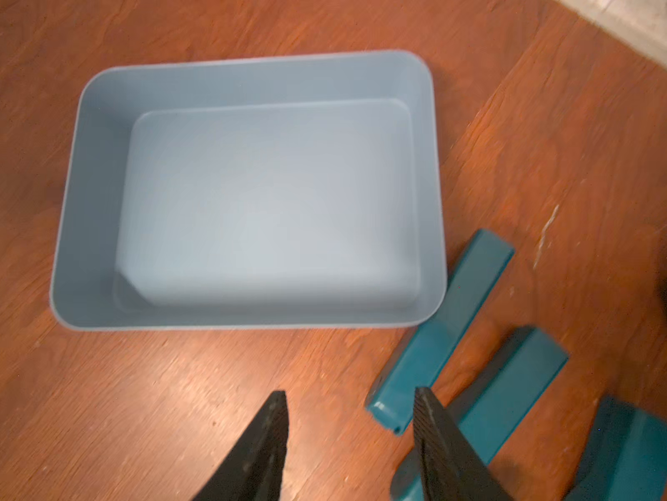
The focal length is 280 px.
Prompt: How far left/right must the TCP travel to sit in line with the light blue storage box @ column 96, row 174? Round it. Answer in a sentence.
Response: It's 0.21 m left.

Prompt: In order to align with the teal bars, should the arm translate left or right? Tell me briefly.
Response: Right for the teal bars.

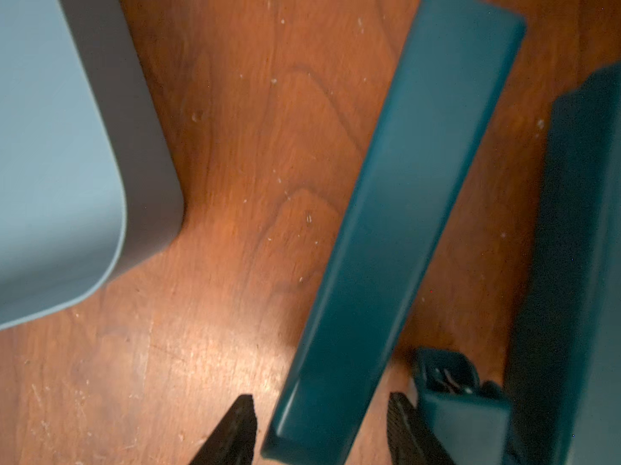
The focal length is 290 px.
Prompt: How far left/right must the TCP travel to sit in line with the teal plastic bar @ column 393, row 221? Round it. Answer in a sentence.
Response: It's 0.02 m right.

